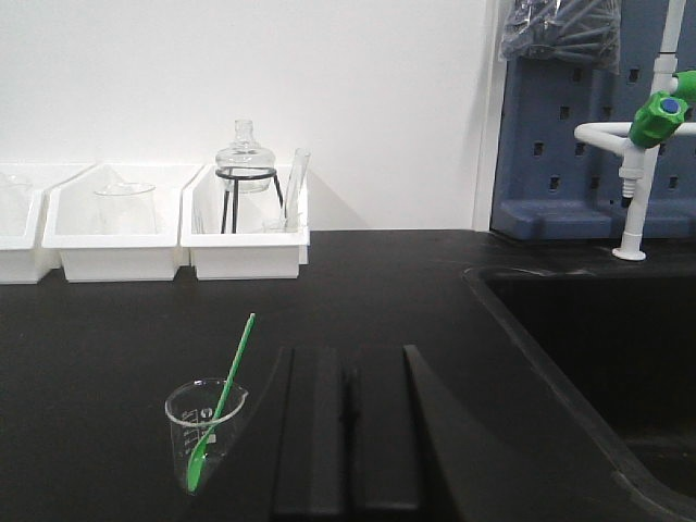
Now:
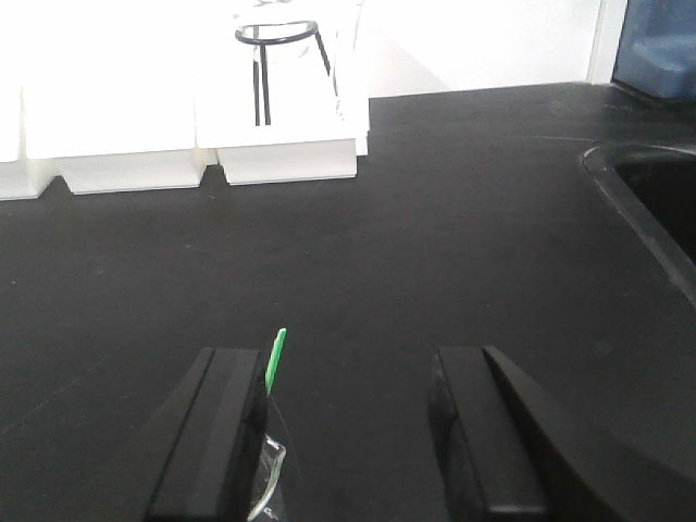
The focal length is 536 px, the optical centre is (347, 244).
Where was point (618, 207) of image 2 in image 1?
[484, 303]
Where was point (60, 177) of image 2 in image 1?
[56, 270]
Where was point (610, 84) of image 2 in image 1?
[488, 231]
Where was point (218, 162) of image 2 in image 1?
[189, 263]
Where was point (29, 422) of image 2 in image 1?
[43, 412]
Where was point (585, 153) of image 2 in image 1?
[465, 271]
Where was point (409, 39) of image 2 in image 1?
[341, 190]
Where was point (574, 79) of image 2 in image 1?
[463, 228]
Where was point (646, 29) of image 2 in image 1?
[508, 194]
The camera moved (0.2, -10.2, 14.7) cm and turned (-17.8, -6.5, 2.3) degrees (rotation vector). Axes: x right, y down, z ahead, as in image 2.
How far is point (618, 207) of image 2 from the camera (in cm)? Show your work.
Match in image 1: (484, 303)
Lens distortion: small
Corrected for the turn = (484, 303) rotated by (17.8, 6.5, -2.3) degrees = (553, 126)
Parallax in y = 126 − 207 = -81 px
Pixels from centre = 126 − 244 = -118 px
Depth = (focal length × move down − pixels from centre × move ahead) ÷ parallax = (536 × (-10.2) − (-118) × 14.7) ÷ (-81) = (-5467.2 − (-1734.6)) ÷ (-81) = -3732.6 ÷ (-81) = 46.1 cm
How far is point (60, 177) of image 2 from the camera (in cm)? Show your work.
Match in image 1: (56, 270)
Lens distortion: small
Corrected for the turn = (56, 270) rotated by (17.8, 6.5, -2.3) degrees = (121, 114)
Parallax in y = 114 − 177 = -63 px
Pixels from centre = 114 − 244 = -130 px
Depth = (focal length × move down − pixels from centre × move ahead) ÷ parallax = (536 × (-10.2) − (-130) × 14.7) ÷ (-63) = (-5467.2 − (-1911)) ÷ (-63) = -3556.2 ÷ (-63) = 56.4 cm
